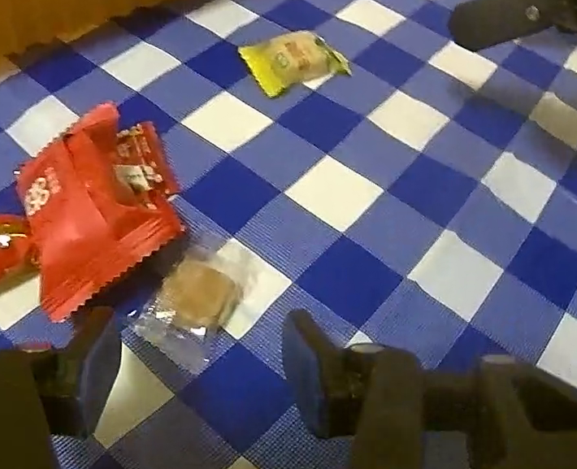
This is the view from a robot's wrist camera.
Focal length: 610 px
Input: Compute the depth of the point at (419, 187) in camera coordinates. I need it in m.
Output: 0.235
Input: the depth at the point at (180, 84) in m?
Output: 0.262
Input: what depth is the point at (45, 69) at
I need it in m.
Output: 0.264
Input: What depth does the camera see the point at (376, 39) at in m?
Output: 0.292
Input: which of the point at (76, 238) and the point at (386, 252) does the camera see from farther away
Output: point at (386, 252)
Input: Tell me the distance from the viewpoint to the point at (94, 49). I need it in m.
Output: 0.275
